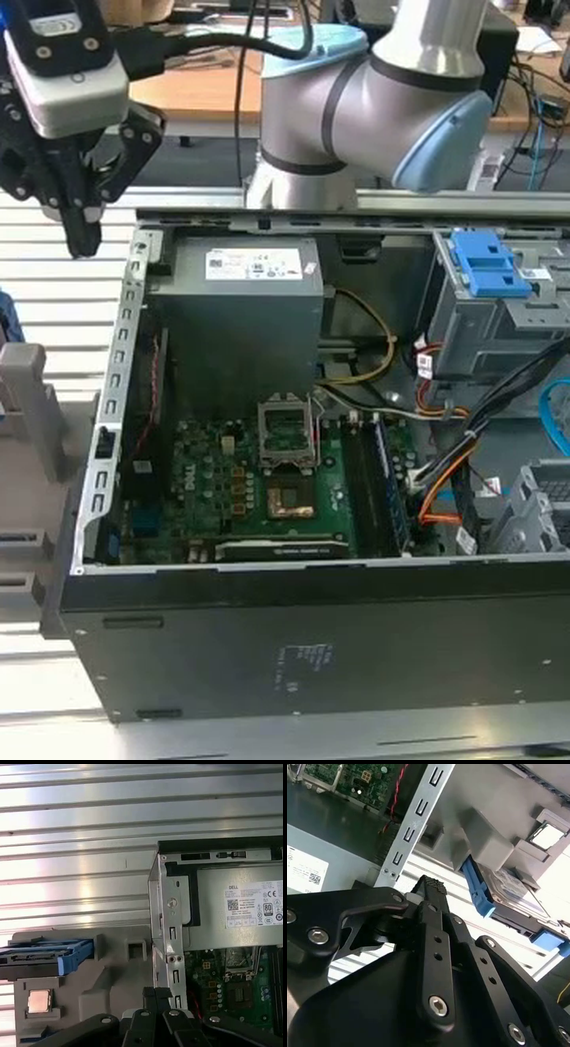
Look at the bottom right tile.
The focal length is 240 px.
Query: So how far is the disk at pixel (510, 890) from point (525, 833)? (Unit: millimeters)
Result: 115
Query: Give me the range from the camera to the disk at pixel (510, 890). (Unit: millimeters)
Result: 282
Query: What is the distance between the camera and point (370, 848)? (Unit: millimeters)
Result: 226
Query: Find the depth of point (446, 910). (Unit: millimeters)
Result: 132
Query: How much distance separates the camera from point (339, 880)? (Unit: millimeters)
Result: 215
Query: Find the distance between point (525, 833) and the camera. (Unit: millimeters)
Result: 344
